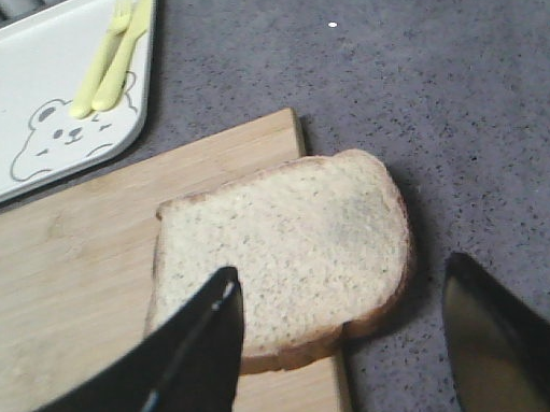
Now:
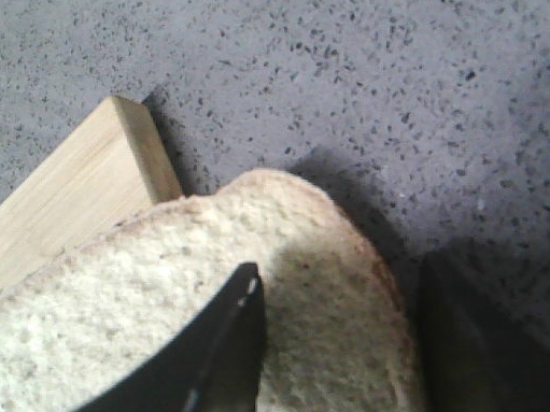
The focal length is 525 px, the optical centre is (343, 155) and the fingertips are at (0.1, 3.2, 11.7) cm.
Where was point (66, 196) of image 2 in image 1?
[248, 146]
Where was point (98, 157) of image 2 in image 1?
[274, 133]
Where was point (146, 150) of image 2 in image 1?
[299, 140]
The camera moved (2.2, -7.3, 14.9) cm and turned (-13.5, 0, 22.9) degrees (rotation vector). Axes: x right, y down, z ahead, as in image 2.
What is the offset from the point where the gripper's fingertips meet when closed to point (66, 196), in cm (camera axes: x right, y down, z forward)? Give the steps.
In image 1: (248, 146)
Lens distortion: small
With the camera's turn undone = (248, 146) rotated by (13.5, 0, -22.9) degrees = (225, 62)
Disparity in x = 225 − 66 = 159 px
Pixels from centre = 225 − 343 = -118 px
Depth = (focal length × move right − pixels from centre × move ahead) / disparity = (525 × 2.2 − (-118) × 14.9) / 159 = (1155 − (-1758.2)) / 159 = 2913.2 / 159 = 18.3 cm
Right of the camera = (x − centre x) × depth / focal length = (66 − 343) × 18.3 / 525 = -9.7 cm
Down from the camera = (y − centre y) × depth / focal length = (196 − 155) × 18.3 / 525 = 1.4 cm
From the fingertips = (right, down, depth) − fingertips = (-9.7, 1.4, 18.3) − (0.1, 3.2, 11.7) = (-9.8, -1.8, 6.6) cm
Is that point where the fingertips would close? no
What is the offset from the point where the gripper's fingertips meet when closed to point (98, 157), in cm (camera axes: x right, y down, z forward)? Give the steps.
In image 1: (274, 133)
Lens distortion: small
With the camera's turn undone = (274, 133) rotated by (13.5, 0, -22.9) degrees = (244, 39)
Disparity in x = 244 − 98 = 146 px
Pixels from centre = 244 − 343 = -99 px
Depth = (focal length × move right − pixels from centre × move ahead) / disparity = (525 × 2.2 − (-99) × 14.9) / 146 = (1155 − (-1475.1)) / 146 = 2630.1 / 146 = 18.0 cm
Right of the camera = (x − centre x) × depth / focal length = (98 − 343) × 18.0 / 525 = -8.4 cm
Down from the camera = (y − centre y) × depth / focal length = (157 − 155) × 18.0 / 525 = 0.1 cm
From the fingertips = (right, down, depth) − fingertips = (-8.4, 0.1, 18.0) − (0.1, 3.2, 11.7) = (-8.5, -3.1, 6.3) cm
Is that point where the fingertips would close? no
